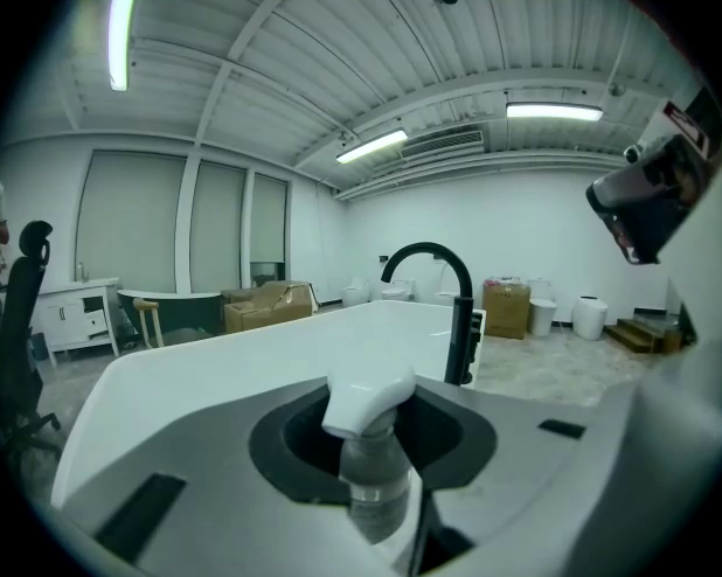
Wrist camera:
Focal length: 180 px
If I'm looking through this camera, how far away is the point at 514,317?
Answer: The camera is 5.7ft from the point at 514,317.
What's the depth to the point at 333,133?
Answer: 7.0ft, roughly.
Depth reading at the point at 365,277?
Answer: Maybe 12.9ft.
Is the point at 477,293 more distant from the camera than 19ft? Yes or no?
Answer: no
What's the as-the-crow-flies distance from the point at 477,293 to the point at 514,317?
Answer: My estimate is 3.2ft.
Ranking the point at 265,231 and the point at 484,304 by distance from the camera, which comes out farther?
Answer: The point at 265,231 is the farther one.
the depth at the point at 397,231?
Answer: The point at 397,231 sits about 11.2ft away.
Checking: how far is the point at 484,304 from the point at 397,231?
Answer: Roughly 7.1ft.
